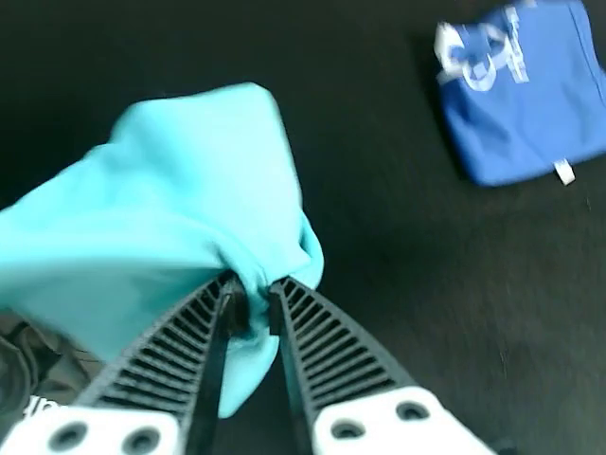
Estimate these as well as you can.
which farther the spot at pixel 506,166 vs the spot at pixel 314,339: the spot at pixel 506,166
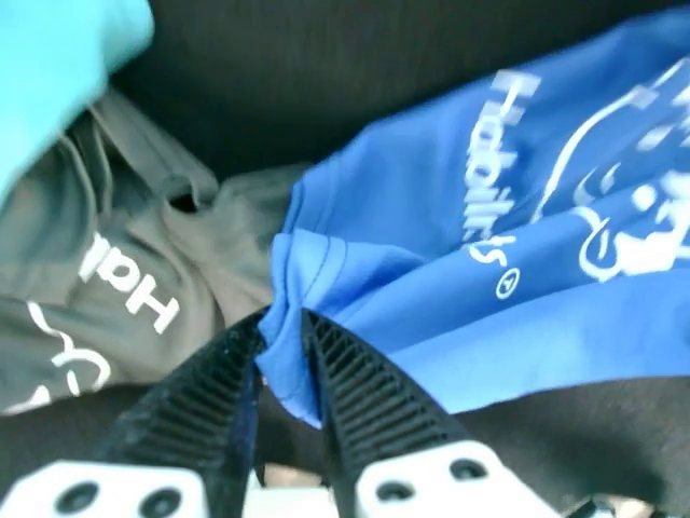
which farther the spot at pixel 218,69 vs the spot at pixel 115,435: the spot at pixel 218,69
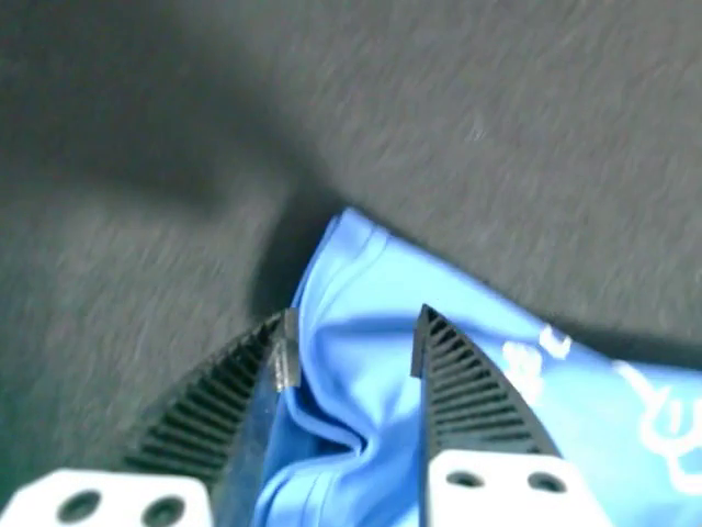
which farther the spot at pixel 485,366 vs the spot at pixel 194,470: the spot at pixel 485,366
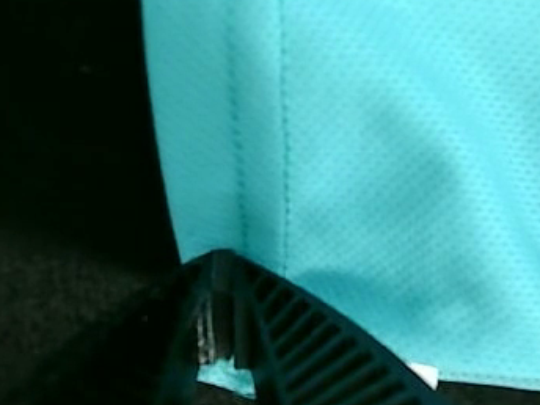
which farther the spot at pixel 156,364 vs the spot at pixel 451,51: the spot at pixel 451,51
